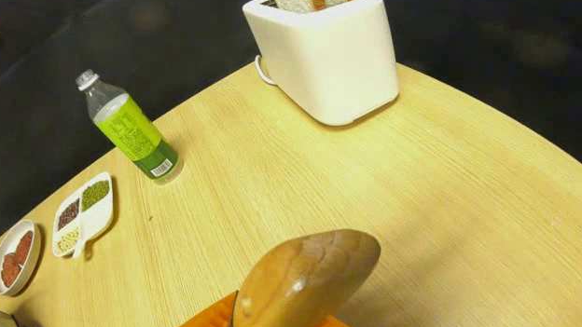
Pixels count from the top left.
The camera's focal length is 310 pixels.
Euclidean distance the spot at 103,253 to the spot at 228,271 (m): 0.207
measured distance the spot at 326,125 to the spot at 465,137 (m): 0.167
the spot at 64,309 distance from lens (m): 0.279
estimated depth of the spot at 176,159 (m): 0.392
